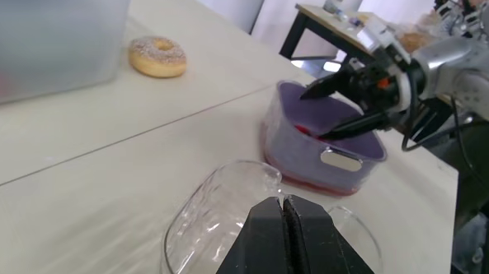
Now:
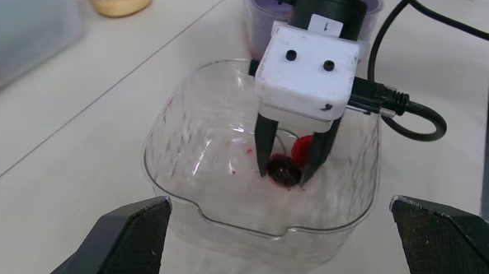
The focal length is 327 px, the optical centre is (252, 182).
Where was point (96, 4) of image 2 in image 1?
[134, 58]
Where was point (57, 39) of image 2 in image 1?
[87, 76]
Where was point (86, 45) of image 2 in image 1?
[112, 90]
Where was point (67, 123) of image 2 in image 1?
[69, 160]
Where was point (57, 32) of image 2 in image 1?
[91, 70]
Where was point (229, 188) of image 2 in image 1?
out of view
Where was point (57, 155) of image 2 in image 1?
[48, 191]
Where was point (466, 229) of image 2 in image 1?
on the gripper
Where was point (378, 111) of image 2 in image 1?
moved
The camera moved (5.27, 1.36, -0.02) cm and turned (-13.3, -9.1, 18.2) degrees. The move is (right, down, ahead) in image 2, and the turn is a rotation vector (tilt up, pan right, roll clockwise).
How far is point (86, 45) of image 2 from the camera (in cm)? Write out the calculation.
Same point in image 1: (112, 90)
Lens distortion: small
With the camera's turn undone = (112, 90) rotated by (13.3, 9.1, -18.2) degrees = (127, 54)
Shift in x = 127 - 86 = 41 px
Pixels from centre = 127 - 252 = -125 px
Depth = (focal length * move right - pixels from centre * move ahead) / shift = (327 * 5.27 - (-125) * (-0.02)) / 41 = (1723.29 - 2.5) / 41 = 1720.79 / 41 = 42.0 cm
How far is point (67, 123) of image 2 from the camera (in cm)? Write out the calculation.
Same point in image 1: (69, 160)
Lens distortion: small
With the camera's turn undone = (69, 160) rotated by (13.3, 9.1, -18.2) degrees = (119, 135)
Shift in x = 119 - 67 = 52 px
Pixels from centre = 119 - 252 = -133 px
Depth = (focal length * move right - pixels from centre * move ahead) / shift = (327 * 5.27 - (-133) * (-0.02)) / 52 = (1723.29 - 2.66) / 52 = 1720.63 / 52 = 33.1 cm
